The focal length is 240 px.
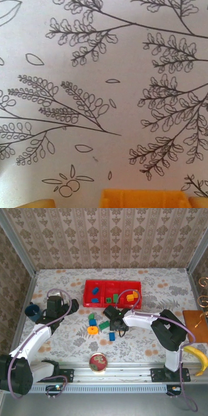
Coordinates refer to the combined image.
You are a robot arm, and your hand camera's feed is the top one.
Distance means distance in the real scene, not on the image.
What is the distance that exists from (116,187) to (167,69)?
48 millimetres

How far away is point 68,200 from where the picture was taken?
3.72 inches

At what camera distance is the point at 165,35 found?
8.5 cm

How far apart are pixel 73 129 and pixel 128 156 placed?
0.075ft

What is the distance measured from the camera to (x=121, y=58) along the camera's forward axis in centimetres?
8.7

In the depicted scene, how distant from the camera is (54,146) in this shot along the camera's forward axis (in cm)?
9.3

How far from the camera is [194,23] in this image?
8.4cm

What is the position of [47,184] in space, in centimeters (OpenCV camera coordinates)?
(-2.2, 3.2, 9.5)

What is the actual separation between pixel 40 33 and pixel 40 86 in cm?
1.9

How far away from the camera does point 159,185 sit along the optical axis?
90 millimetres

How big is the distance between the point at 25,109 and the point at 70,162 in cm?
2.6

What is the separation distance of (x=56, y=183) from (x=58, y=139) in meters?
0.02

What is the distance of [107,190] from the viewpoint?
8.9 centimetres

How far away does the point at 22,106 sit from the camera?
9.3cm

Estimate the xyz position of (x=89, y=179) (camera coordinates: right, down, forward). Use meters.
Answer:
(-0.006, 0.029, 0.093)

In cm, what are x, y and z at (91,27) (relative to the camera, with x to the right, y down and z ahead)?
(-0.4, -2.7, 8.7)

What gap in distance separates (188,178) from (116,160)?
0.03m

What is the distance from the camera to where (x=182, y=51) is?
8.5cm
